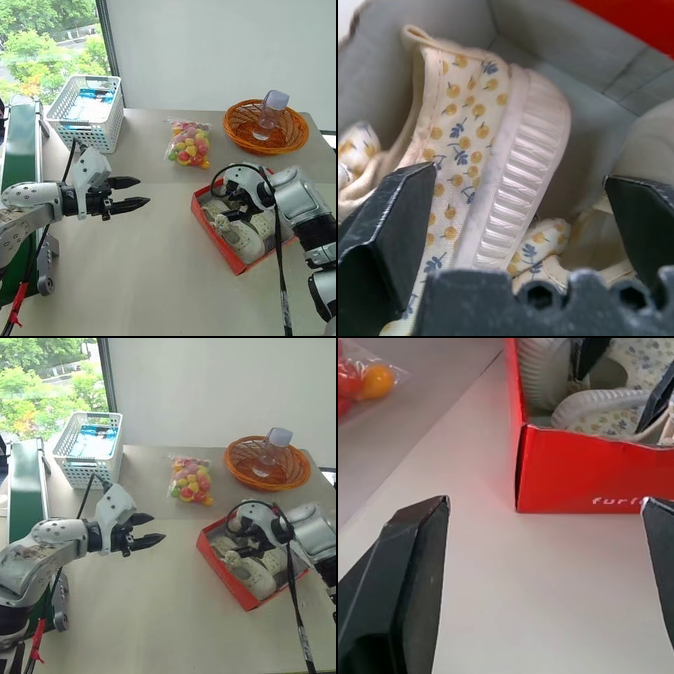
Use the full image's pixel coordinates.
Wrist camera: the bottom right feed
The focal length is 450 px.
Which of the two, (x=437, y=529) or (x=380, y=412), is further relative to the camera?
(x=380, y=412)

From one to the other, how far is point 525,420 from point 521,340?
97 millimetres

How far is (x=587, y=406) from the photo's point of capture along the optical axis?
277 millimetres

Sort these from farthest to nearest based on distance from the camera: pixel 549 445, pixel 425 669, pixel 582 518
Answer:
pixel 582 518 → pixel 549 445 → pixel 425 669

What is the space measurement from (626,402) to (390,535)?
0.764 feet

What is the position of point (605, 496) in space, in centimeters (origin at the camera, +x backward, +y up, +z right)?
(-26.3, 0.6, 5.9)

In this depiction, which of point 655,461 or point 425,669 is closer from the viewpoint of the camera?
point 425,669

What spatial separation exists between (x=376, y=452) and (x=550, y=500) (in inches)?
5.38

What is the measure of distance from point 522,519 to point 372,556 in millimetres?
218

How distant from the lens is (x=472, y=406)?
13.67 inches

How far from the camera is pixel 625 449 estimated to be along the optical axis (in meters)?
0.23

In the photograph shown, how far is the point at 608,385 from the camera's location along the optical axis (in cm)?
31.1

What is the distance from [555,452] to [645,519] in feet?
0.42

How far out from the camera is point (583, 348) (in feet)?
0.92

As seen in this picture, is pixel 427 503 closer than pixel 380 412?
Yes

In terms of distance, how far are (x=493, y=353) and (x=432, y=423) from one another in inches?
3.84

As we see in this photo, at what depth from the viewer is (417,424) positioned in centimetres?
33.7

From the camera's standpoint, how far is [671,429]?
0.24 meters

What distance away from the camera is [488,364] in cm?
37.6

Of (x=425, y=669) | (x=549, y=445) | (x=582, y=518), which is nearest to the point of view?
(x=425, y=669)

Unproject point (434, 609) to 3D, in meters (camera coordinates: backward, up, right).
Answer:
(-0.082, -0.019, -0.013)

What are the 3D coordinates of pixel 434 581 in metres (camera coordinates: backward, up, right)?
(-0.082, -0.014, -0.013)

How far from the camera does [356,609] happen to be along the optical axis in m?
0.06
